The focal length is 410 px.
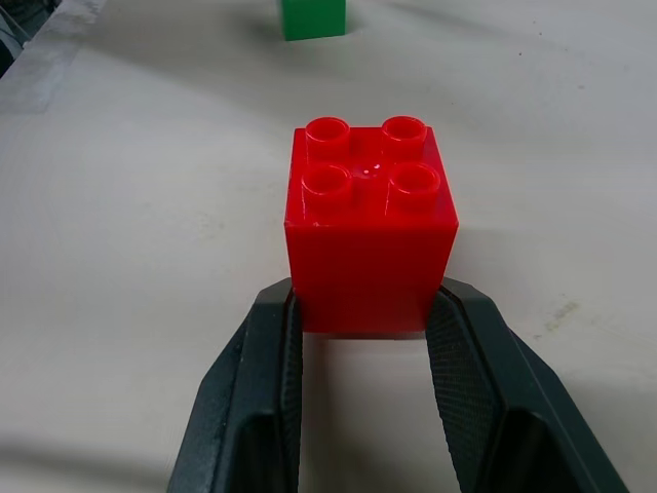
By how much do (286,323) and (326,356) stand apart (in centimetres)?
3.0

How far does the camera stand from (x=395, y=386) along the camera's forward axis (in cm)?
9.5

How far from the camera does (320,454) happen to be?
0.088 m

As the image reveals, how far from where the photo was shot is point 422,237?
73mm

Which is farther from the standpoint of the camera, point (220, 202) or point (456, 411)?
point (220, 202)

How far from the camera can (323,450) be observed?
0.088 metres

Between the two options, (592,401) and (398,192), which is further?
(592,401)

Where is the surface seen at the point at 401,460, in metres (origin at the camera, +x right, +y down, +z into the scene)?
(0.017, 0.045, 0.085)

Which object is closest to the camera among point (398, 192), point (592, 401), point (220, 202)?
point (398, 192)

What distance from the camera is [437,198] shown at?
0.075m

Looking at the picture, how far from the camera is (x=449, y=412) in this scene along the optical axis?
2.98 inches

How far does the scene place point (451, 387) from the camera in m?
0.074

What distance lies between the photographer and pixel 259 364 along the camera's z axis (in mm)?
64

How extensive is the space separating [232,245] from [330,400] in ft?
0.179

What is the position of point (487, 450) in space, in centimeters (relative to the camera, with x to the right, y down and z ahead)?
(2.5, 3.1, 6.2)

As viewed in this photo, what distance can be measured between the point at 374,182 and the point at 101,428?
3.24 inches

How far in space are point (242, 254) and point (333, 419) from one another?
0.177ft

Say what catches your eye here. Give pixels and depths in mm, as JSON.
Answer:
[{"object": "red cube", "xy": [370, 231], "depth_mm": 72}]
